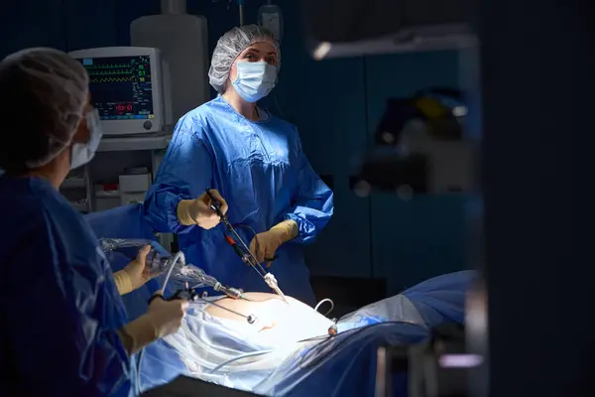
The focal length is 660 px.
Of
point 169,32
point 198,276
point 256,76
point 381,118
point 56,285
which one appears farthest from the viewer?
point 169,32

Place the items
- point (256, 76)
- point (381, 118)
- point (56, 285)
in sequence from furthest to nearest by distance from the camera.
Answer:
1. point (256, 76)
2. point (56, 285)
3. point (381, 118)

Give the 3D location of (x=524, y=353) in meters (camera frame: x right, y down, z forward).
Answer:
(0.31, 0.21, 0.91)

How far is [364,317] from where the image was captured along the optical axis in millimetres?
2455

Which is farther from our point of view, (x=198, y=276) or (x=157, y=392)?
(x=198, y=276)

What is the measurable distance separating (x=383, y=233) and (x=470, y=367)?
2.87 m

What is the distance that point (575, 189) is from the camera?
0.88 m

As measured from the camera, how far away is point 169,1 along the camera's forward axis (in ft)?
11.6

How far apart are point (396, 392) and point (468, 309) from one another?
2.56 ft

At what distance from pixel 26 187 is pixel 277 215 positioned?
5.73 feet

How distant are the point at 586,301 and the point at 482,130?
28 centimetres

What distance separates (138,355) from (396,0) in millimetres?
1553

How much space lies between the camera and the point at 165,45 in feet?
11.5

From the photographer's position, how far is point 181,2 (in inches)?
140

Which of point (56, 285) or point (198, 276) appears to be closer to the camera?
point (56, 285)

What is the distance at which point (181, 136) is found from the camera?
283 cm

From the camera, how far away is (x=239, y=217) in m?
2.84

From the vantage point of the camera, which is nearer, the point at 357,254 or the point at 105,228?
the point at 105,228

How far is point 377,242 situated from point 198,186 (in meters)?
1.46

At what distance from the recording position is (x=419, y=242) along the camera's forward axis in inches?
150

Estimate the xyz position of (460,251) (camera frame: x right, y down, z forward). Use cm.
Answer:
(92, 30, 372)

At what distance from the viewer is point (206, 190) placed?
267cm

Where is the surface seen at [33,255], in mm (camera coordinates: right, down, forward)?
(-519, 112, 1288)
